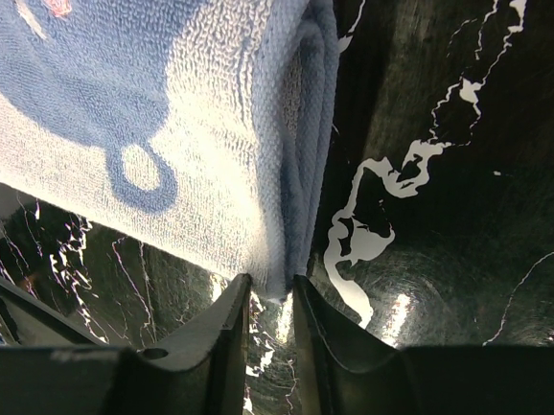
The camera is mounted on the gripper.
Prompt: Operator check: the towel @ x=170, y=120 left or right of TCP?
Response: Confirmed: left.

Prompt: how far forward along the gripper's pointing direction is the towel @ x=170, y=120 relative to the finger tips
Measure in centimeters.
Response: 3.1 centimeters more.

